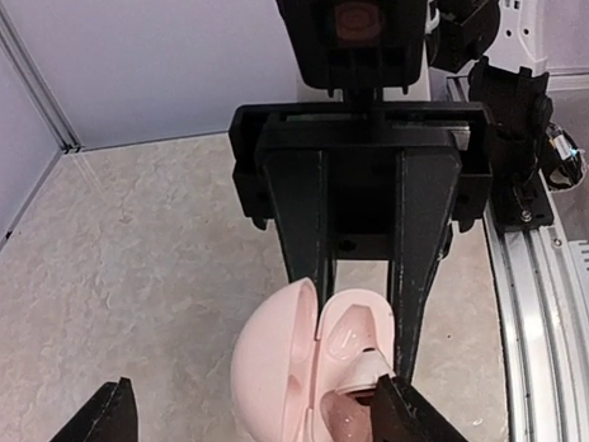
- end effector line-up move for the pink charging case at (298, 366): 1.1 cm right, then 0.1 cm up
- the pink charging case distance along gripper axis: 1.0 cm
